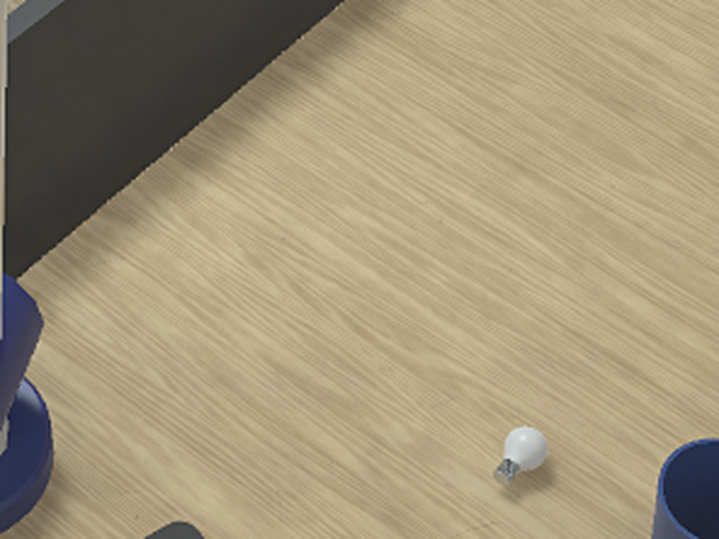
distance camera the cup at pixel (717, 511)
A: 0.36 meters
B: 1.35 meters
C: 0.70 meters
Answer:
B
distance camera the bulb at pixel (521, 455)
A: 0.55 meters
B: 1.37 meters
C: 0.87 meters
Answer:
B
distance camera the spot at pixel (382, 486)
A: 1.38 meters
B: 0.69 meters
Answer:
A
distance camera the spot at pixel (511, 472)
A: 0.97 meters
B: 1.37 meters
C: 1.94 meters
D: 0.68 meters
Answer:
B
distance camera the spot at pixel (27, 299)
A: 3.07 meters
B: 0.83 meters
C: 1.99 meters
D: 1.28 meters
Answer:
D
